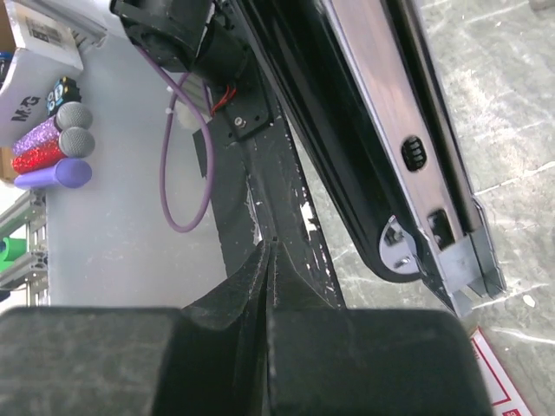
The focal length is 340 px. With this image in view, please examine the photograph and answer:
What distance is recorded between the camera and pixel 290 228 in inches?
13.70

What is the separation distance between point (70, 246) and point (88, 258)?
61mm

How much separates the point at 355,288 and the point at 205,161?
9.29 inches

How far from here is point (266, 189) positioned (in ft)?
1.214

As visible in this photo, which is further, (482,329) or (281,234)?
(281,234)

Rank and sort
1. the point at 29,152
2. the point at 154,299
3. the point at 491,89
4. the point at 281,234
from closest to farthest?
the point at 491,89 < the point at 281,234 < the point at 154,299 < the point at 29,152

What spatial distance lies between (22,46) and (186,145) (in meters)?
0.353

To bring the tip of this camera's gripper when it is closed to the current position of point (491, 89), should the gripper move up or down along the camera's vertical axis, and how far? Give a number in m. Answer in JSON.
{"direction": "up", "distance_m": 0.113}

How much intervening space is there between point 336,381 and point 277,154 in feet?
1.147

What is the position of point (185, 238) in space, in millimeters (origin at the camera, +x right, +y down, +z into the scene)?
(-122, 40, 421)

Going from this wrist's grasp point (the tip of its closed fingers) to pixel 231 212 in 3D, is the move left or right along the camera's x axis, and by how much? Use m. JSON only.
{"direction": "left", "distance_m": 0.055}

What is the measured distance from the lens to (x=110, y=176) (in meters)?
0.527

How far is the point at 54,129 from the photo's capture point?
0.566 metres

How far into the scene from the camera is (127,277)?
469 millimetres

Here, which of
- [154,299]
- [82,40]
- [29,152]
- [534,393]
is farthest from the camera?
[82,40]

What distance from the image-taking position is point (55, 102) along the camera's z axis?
586 mm

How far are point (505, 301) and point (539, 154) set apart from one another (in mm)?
111

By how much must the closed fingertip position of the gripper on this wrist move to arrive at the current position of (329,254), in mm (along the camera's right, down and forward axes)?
(48, 27, 173)

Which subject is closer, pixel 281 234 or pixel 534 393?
pixel 534 393

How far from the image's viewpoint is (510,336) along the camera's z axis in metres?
0.240

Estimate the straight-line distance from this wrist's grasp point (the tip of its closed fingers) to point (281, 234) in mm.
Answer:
203

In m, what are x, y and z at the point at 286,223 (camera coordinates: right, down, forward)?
(0.003, 0.017, 0.351)

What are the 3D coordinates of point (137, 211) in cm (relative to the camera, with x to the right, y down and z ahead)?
(-20.7, 0.8, 47.9)

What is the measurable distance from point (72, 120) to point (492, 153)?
1.925 ft

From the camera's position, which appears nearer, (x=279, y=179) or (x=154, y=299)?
(x=279, y=179)

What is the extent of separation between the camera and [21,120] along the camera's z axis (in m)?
0.633

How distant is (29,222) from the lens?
25.72 inches
